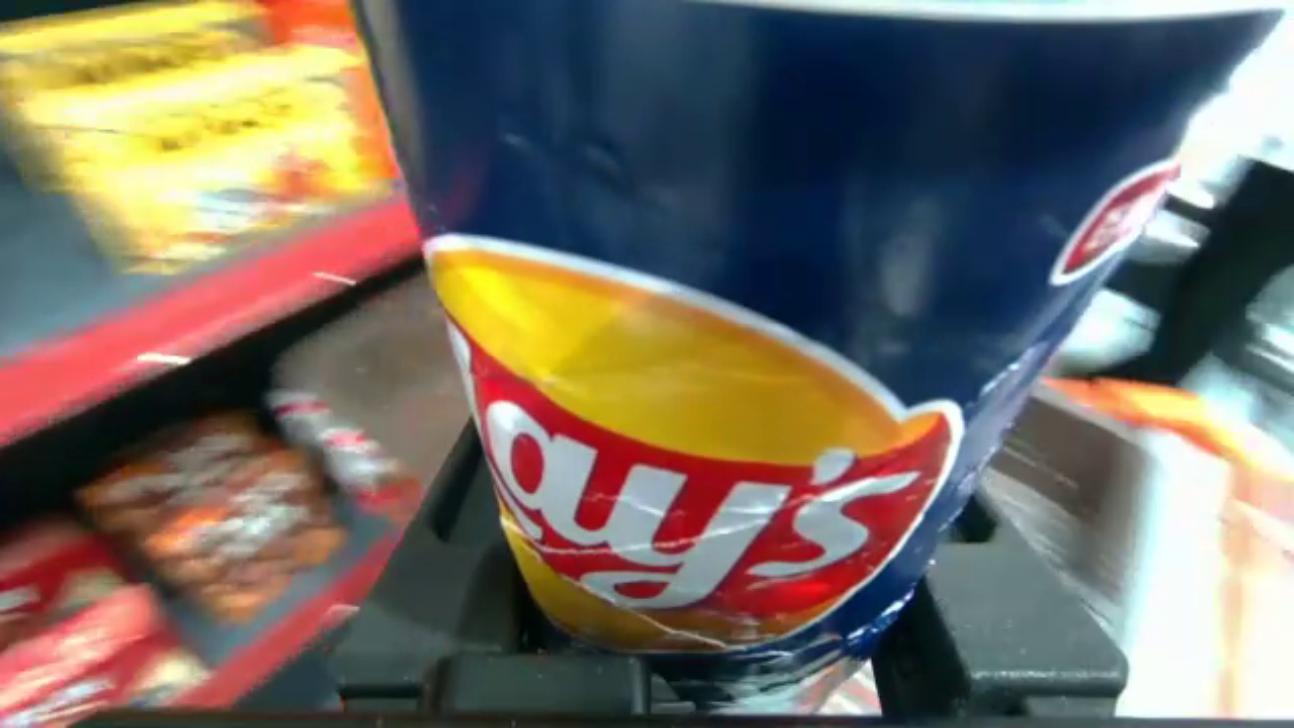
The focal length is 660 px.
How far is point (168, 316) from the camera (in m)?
0.411
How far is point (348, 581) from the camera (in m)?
0.702
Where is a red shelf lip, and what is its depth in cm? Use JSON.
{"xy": [77, 367], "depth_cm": 37.9}
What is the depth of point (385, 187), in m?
0.513
